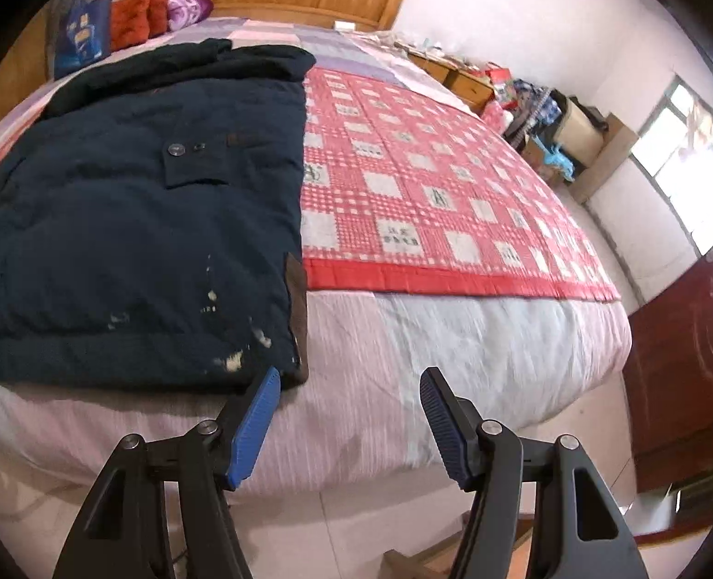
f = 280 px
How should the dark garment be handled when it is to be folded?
Grasp it firmly by its edges and fold it over slowly so that the fabric does not bunch up.

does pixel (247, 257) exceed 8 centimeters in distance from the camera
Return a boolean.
true

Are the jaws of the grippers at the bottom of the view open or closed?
Open

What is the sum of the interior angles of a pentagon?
540 degrees

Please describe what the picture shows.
A dark coat with pale stains lies on a bed beside a red and white checked covering, with black gripper jaws in the foreground and a pile of assorted items near a window.

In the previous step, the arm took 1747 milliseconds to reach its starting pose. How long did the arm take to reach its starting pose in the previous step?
The arm took 1747 milliseconds to reach its starting pose.

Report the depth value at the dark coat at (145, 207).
17 centimeters

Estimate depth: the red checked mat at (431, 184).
33 centimeters

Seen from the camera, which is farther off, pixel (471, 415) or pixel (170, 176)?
pixel (170, 176)

